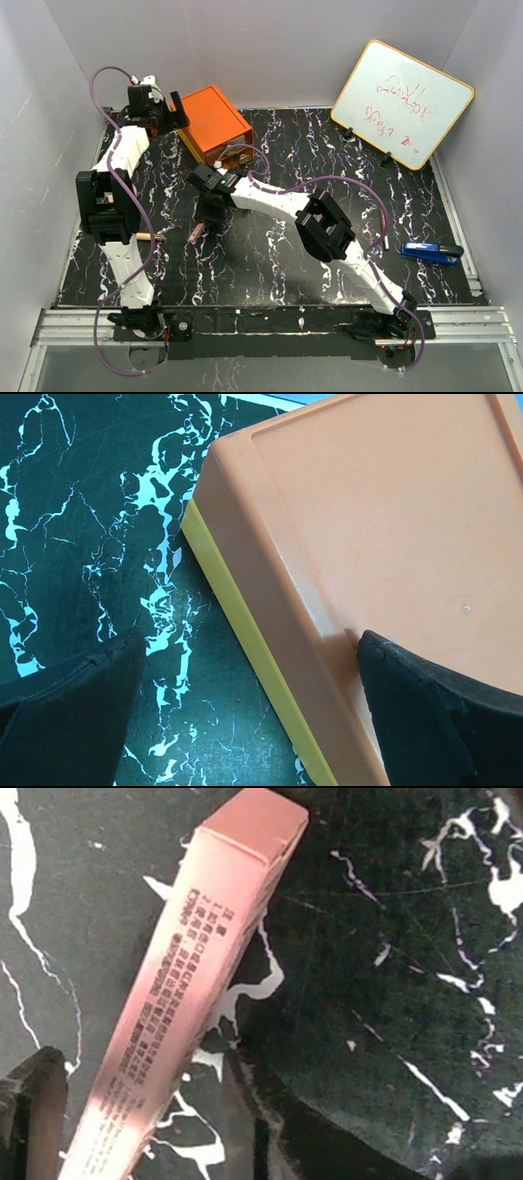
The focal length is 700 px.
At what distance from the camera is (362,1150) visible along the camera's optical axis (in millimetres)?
91

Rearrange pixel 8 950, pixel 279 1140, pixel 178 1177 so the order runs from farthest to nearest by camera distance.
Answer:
1. pixel 178 1177
2. pixel 8 950
3. pixel 279 1140

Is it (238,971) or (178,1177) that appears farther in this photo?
(178,1177)

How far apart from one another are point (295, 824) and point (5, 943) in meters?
0.08

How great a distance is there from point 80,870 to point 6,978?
4.1 centimetres

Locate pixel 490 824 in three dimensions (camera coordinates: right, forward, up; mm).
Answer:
(34, 108, 24)

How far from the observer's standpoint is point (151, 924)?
5.46 inches

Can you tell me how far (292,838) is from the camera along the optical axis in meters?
0.11

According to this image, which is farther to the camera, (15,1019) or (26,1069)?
(15,1019)

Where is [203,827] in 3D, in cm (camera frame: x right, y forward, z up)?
(-0.9, 10.2, 2.3)

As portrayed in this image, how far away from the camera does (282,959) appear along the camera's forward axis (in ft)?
0.44

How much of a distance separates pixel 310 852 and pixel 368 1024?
0.119 ft

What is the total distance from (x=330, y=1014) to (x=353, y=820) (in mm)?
40

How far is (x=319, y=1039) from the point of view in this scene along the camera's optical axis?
0.14 metres

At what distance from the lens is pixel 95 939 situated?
146 millimetres

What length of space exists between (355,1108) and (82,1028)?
0.07 m

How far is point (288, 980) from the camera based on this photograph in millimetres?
136

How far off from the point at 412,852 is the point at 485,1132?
6.0 cm

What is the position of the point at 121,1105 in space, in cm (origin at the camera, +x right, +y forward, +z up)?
(-2.9, 13.8, -2.5)

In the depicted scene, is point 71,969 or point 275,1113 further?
point 71,969

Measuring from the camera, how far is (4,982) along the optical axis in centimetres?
16.3

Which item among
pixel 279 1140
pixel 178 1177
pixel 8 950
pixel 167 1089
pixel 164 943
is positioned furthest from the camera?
pixel 178 1177

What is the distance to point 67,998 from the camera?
0.521 feet
